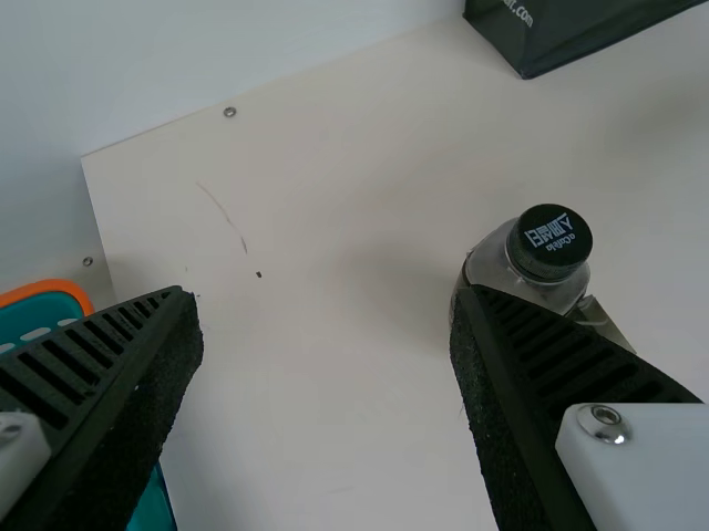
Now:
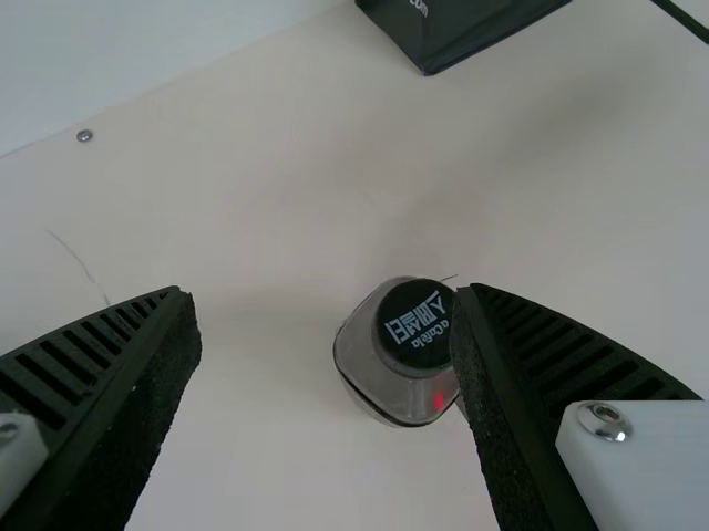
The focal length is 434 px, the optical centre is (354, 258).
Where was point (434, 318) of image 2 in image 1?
[564, 231]
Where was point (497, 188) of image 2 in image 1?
[587, 178]
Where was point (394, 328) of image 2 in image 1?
[532, 235]
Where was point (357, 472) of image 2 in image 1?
[452, 403]
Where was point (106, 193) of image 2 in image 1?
[246, 158]
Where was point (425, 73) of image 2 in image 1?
[524, 77]
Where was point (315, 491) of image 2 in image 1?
[415, 414]
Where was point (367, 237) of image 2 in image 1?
[467, 210]
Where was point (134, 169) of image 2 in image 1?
[269, 141]
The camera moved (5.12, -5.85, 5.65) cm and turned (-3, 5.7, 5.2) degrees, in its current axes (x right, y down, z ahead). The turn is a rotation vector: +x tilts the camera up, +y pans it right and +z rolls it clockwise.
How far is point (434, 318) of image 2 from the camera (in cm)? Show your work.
Same point in image 1: (564, 231)
Lens distortion: small
Without the rotation = (564, 231) rotated by (3, -5.7, -5.2) degrees = (510, 193)
Parallax in y = 193 − 318 = -125 px
Pixels from centre = 193 − 258 = -65 px
Depth = (focal length × move down − pixels from centre × move ahead) ÷ parallax = (434 × (-5.85) − (-65) × 5.65) ÷ (-125) = (-2538.9 − (-367.25)) ÷ (-125) = -2171.65 ÷ (-125) = 17.4 cm
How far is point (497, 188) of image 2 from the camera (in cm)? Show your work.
Same point in image 1: (587, 178)
Lens distortion: small
Without the rotation = (587, 178) rotated by (3, -5.7, -5.2) degrees = (528, 140)
Parallax in y = 140 − 188 = -48 px
Pixels from centre = 140 − 258 = -118 px
Depth = (focal length × move down − pixels from centre × move ahead) ÷ parallax = (434 × (-5.85) − (-118) × 5.65) ÷ (-48) = (-2538.9 − (-666.7)) ÷ (-48) = -1872.2 ÷ (-48) = 39.0 cm
